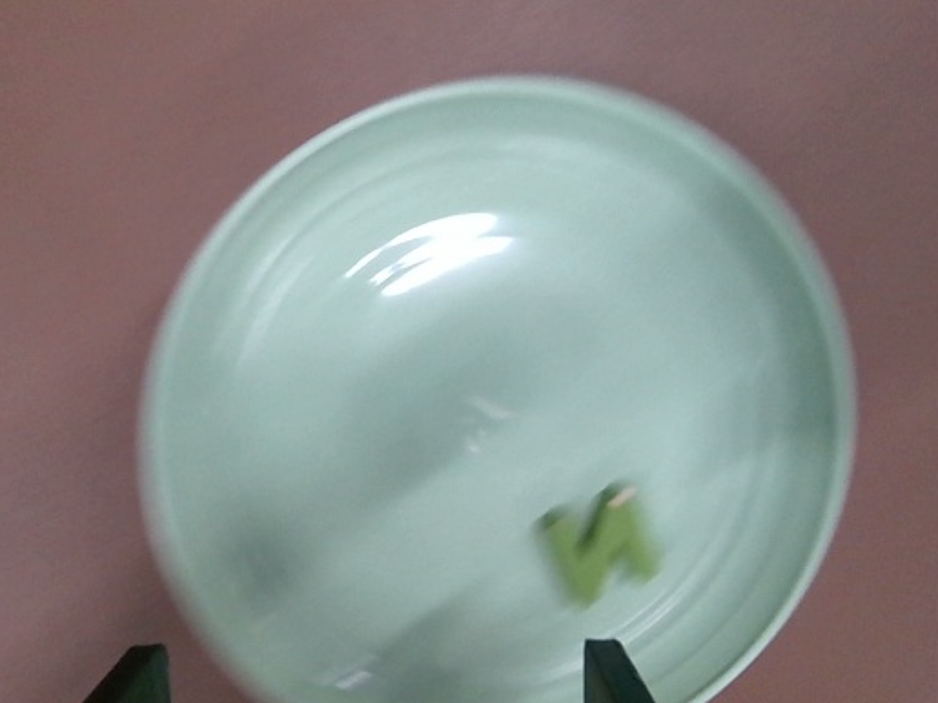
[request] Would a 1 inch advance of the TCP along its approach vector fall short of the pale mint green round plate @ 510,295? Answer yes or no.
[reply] Yes
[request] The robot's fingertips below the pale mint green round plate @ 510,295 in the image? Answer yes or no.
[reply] Yes
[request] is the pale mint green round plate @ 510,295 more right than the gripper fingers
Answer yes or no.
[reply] Yes
